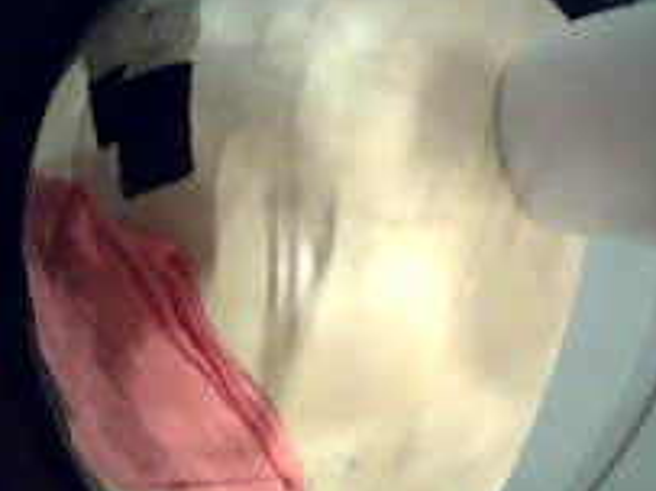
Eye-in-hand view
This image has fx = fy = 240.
Tell me how far into the scene the spot at pixel column 457, row 114 sits, measured from the camera.
Close to 114mm.
Between the spot at pixel column 602, row 340 and the spot at pixel column 625, row 198, which is at greater depth?
It's the spot at pixel column 602, row 340.
What is the depth separation between the spot at pixel column 331, row 104 and the spot at pixel column 463, row 382, the farther of the two?
Roughly 45mm farther from the camera.
What depth would a depth sensor at the camera report for the spot at pixel column 311, row 201?
Its depth is about 115mm.
please estimate depth for the spot at pixel column 557, row 66
Maybe 67mm.
From the spot at pixel column 311, row 201, how far is the spot at pixel column 602, row 340?
It comes to 774mm.
Taking depth into account, what's the distance between the spot at pixel column 625, row 198 and the spot at pixel column 557, row 66?
The distance is about 81mm.
